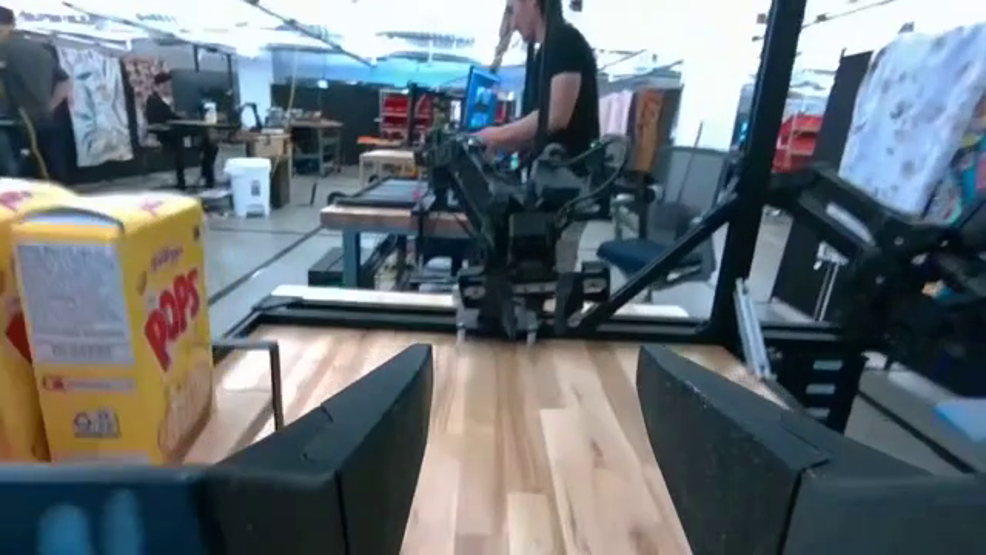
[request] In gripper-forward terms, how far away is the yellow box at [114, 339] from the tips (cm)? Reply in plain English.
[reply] Approx. 8.1 cm.
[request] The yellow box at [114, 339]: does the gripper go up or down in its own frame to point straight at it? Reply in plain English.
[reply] Move down.
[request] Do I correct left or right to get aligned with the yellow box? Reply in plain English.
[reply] Pretty sure it's left.
